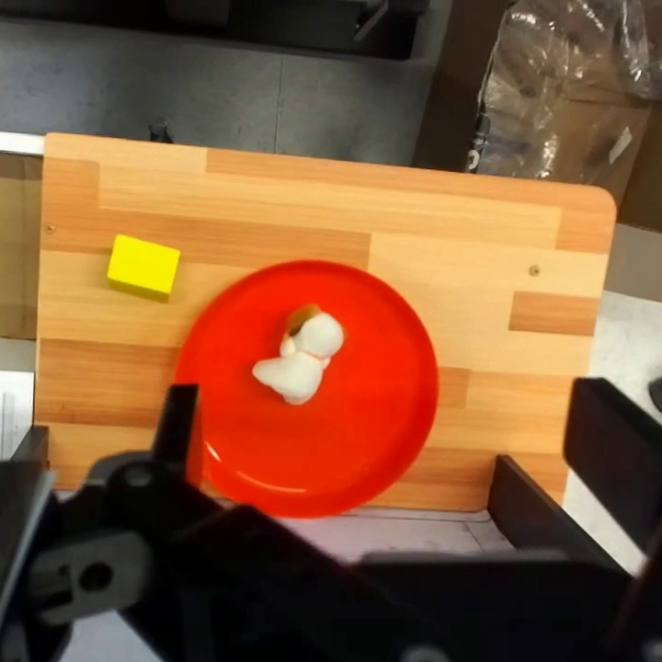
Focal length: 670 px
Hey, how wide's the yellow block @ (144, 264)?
About 0.043 m

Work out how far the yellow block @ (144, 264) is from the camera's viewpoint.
About 0.427 m

